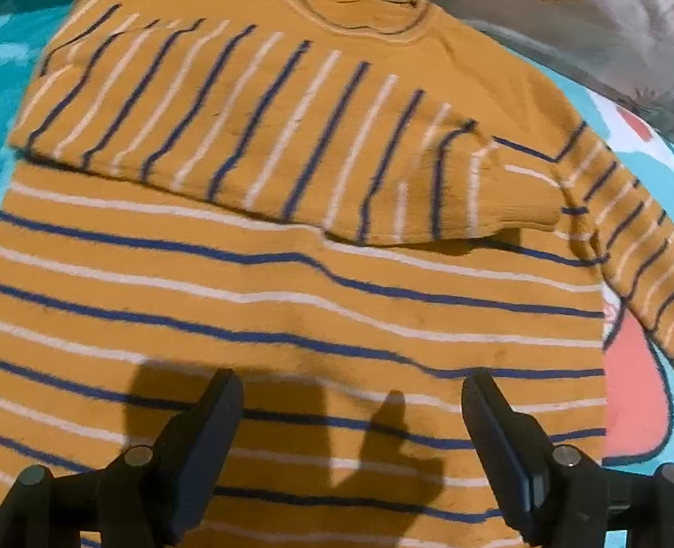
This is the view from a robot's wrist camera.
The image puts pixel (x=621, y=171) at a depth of 26 cm.
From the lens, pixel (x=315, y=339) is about 18 cm away.
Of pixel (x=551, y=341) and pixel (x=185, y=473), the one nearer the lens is pixel (x=185, y=473).
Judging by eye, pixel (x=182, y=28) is 22 cm from the camera.
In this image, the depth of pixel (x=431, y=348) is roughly 21 cm.
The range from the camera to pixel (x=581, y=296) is 24 cm.
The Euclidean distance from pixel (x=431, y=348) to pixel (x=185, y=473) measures 16 cm.
